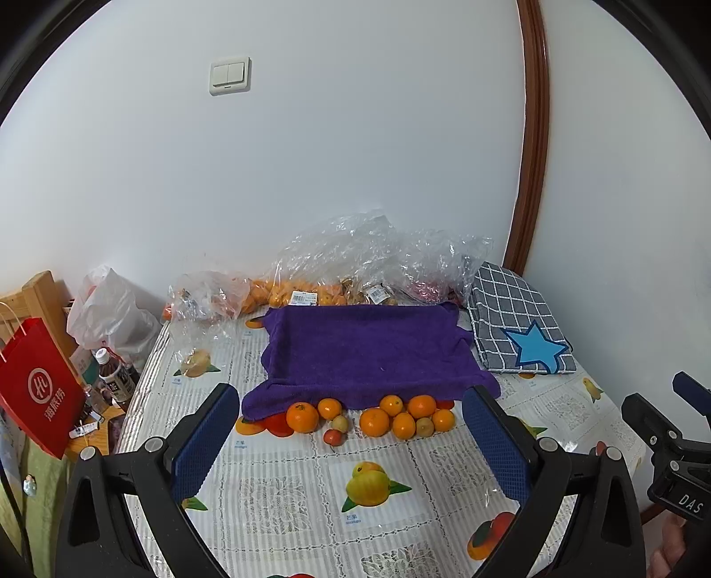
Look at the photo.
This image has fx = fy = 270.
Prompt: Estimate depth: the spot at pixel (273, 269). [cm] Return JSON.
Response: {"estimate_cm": 59.4}

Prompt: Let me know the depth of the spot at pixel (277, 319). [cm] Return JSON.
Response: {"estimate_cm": 49.6}

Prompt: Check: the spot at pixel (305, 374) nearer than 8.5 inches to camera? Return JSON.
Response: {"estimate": false}

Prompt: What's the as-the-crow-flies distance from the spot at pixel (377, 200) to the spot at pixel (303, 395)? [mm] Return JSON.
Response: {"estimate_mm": 471}

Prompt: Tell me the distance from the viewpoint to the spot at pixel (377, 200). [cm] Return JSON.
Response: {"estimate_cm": 61.3}

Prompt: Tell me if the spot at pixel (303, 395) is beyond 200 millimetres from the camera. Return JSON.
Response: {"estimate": true}

